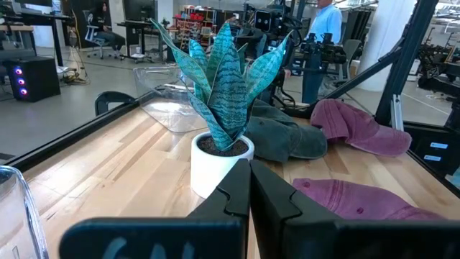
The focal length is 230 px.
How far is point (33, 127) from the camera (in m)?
2.33
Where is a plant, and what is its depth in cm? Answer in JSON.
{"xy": [228, 85], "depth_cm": 30.0}
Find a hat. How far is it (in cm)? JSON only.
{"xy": [347, 124], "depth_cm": 58.3}
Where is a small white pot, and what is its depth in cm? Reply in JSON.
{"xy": [211, 166], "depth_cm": 34.0}
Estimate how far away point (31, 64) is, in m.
2.83
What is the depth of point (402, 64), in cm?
67.8
